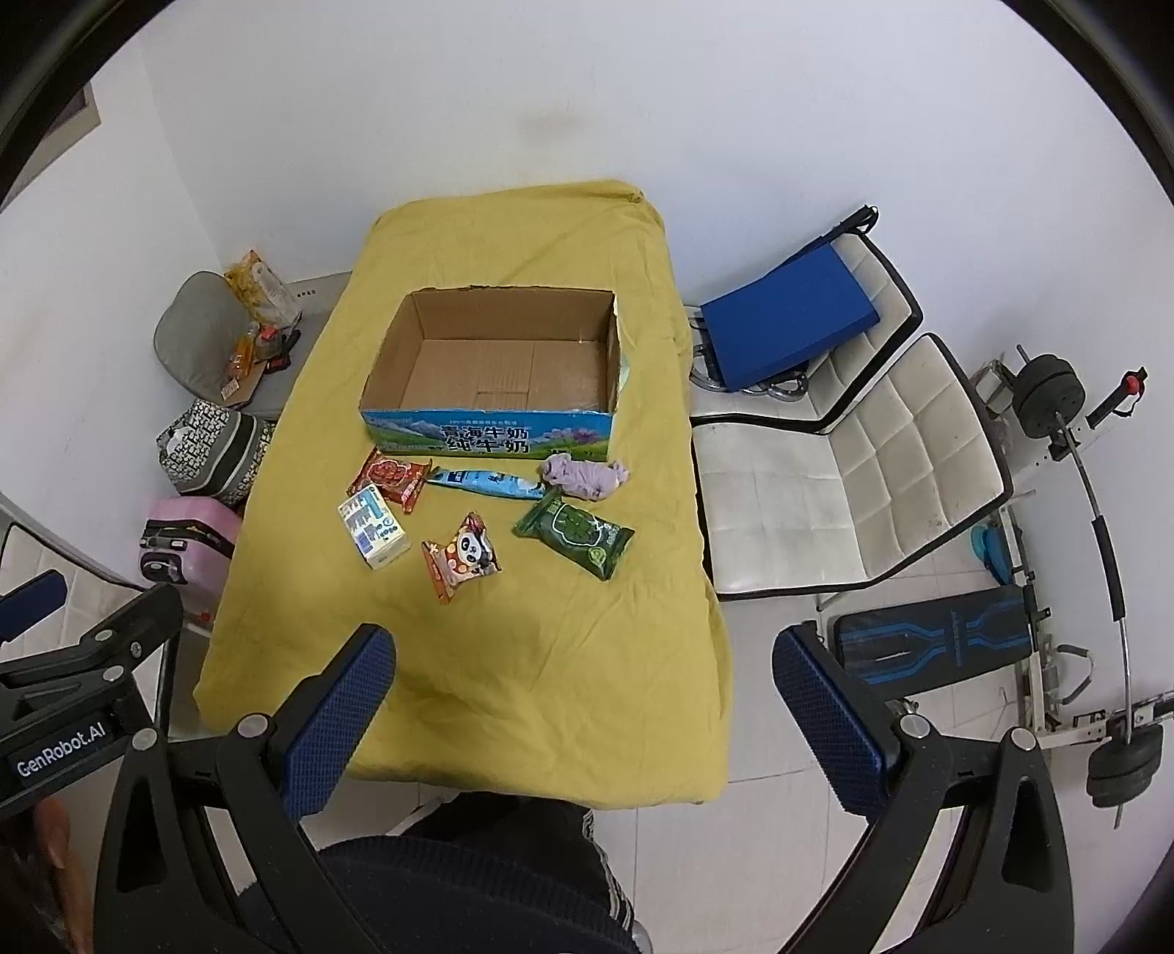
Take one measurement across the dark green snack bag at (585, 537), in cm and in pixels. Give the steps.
Actual span ≈ 11.8 cm
Endpoints: (531, 508), (619, 556)
Apparent span = sqrt((619 - 531)^2 + (556 - 508)^2) = 100 px
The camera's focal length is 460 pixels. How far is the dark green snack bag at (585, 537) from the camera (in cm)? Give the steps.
Depth = focal length * actual span / apparent span = 460 * 11.8 / 100 = 54.3 cm
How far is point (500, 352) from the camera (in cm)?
68.5
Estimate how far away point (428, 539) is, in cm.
52.2
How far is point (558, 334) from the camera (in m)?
0.71
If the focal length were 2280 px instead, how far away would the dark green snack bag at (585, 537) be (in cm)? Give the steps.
Depth = focal length * actual span / apparent span = 2280 * 11.8 / 100 = 269.0 cm
